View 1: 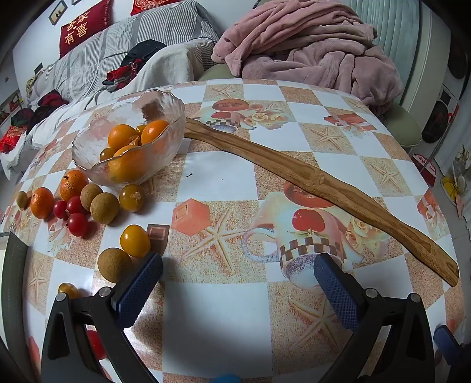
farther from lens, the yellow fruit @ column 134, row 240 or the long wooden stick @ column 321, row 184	long wooden stick
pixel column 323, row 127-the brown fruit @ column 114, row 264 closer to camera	brown fruit @ column 114, row 264
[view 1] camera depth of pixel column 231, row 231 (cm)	12.7
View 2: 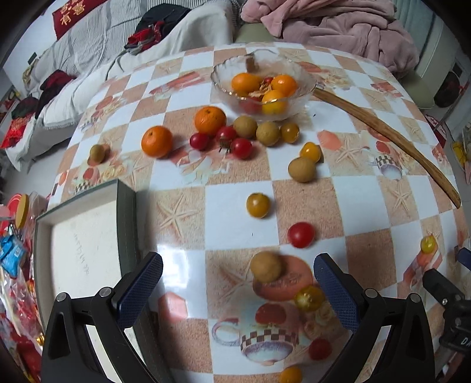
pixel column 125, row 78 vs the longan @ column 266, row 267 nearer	longan @ column 266, row 267
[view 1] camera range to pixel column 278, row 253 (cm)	11.7
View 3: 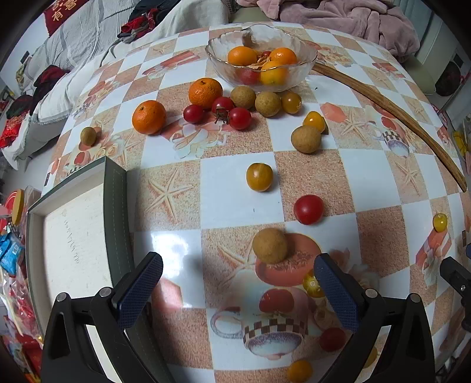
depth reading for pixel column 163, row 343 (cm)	11.5
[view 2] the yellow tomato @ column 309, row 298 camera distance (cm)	11.9
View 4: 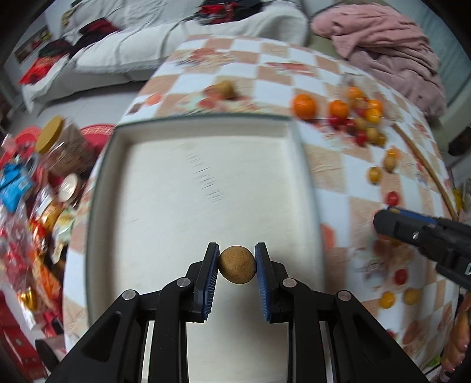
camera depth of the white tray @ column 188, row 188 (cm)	17.9
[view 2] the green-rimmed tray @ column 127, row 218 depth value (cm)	15.8
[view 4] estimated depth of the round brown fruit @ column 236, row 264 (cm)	10.5
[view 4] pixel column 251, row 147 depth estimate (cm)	20.2
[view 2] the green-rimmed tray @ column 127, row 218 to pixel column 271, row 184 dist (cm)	15.0
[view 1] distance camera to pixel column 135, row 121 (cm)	19.3
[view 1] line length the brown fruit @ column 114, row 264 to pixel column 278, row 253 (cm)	10.9
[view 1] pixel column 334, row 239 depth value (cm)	12.1
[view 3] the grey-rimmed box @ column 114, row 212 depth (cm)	13.3
